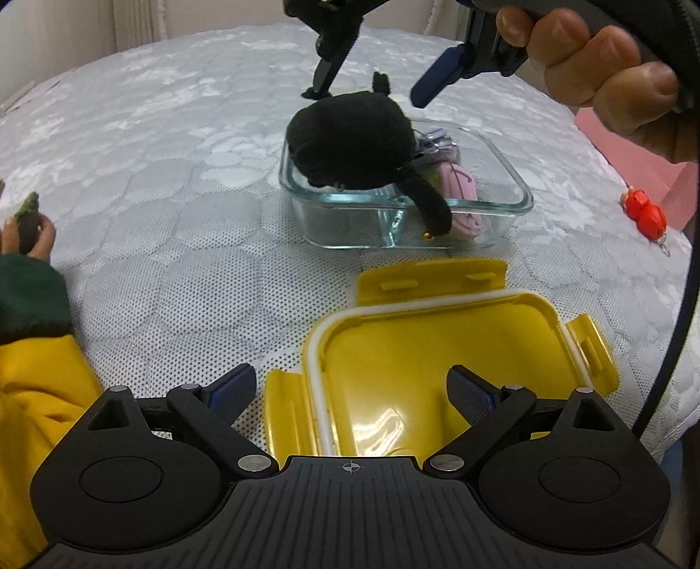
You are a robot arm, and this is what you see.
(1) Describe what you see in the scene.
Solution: A clear glass container holding a few small items sits on a pale quilted surface, with a yellow lid in front of it and a soft black object held above it by a black gripper. A hand is at the upper right, and someone in yellow and dark green clothing is partly visible at the left. A small red item and something pink are at the right.
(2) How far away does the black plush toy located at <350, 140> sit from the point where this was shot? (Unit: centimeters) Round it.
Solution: 18 centimetres
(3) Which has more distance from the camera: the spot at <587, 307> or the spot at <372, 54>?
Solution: the spot at <372, 54>
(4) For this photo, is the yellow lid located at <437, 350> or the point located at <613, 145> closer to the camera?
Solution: the yellow lid
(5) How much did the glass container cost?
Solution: I can't tell what it cost from a photo.
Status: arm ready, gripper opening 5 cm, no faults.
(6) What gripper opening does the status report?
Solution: 5 cm
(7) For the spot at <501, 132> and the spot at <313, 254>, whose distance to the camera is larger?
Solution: the spot at <501, 132>
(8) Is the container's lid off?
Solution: Yes, the lid is off and lying on the quilted surface.
